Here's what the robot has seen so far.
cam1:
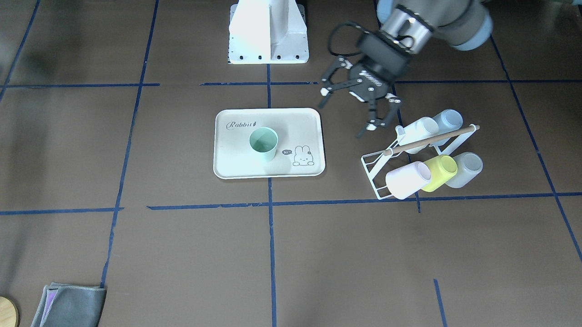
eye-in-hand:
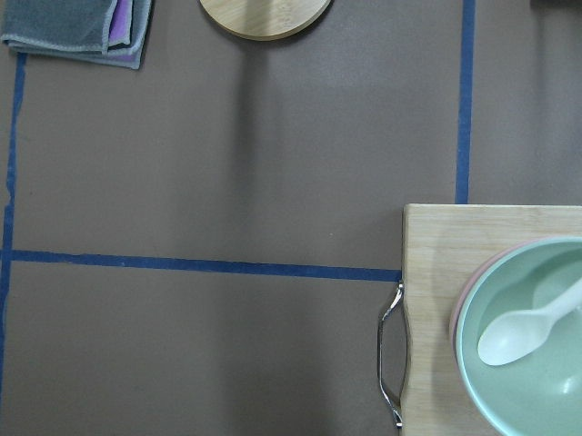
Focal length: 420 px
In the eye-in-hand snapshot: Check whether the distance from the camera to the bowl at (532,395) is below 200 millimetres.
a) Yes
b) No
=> b) No
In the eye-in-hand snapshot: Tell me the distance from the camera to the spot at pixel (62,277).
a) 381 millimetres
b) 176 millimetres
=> a) 381 millimetres
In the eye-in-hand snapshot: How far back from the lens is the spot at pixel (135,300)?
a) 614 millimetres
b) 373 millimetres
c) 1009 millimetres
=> b) 373 millimetres
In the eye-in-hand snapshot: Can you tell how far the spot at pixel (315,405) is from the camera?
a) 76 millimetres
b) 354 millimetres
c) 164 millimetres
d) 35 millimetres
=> b) 354 millimetres
